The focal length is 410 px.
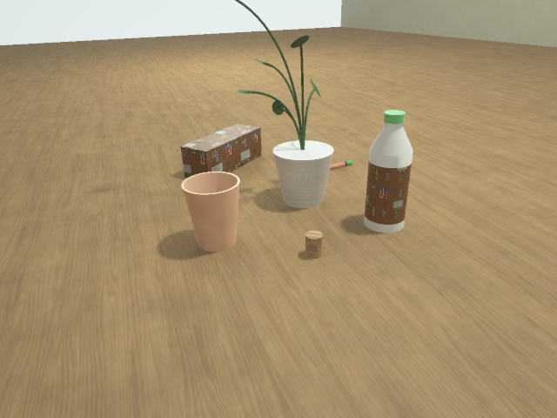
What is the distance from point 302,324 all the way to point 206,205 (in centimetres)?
21.3

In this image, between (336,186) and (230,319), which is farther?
(336,186)

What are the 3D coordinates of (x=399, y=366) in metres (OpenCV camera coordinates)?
(0.123, 0.161, 0.424)

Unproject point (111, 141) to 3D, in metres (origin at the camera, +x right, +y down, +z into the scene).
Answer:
(-0.460, -0.186, 1.146)

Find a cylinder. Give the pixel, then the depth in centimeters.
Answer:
[313,244], 59.2 centimeters

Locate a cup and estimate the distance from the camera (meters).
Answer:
[213, 208], 0.584 meters

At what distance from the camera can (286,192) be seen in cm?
74.5

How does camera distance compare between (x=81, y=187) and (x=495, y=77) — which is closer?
(x=81, y=187)

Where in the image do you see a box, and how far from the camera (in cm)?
(222, 150), 87.4 cm

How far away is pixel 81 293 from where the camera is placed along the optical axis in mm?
546

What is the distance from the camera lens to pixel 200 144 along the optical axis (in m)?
0.876

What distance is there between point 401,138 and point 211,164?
15.87 inches

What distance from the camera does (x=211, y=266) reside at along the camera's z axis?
0.594 meters

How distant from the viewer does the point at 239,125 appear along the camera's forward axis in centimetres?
99.5

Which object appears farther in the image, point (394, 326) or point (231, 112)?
point (231, 112)

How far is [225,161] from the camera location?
89.3 cm

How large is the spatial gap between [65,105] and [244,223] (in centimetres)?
121.9

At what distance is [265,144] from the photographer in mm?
1081

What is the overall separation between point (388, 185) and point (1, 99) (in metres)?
1.750

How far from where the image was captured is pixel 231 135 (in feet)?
3.039

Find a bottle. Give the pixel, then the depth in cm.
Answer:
[388,176], 62.0 cm
